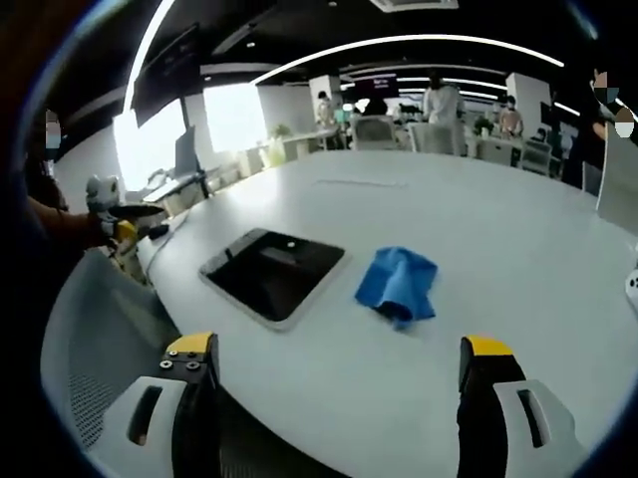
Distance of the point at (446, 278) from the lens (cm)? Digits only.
24.4

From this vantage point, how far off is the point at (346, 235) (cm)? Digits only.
36.7

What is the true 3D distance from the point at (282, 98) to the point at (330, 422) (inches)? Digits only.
266.1

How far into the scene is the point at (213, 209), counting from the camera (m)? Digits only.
0.637

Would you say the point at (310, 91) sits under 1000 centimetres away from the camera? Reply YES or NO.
YES.

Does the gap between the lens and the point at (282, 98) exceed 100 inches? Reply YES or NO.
YES.

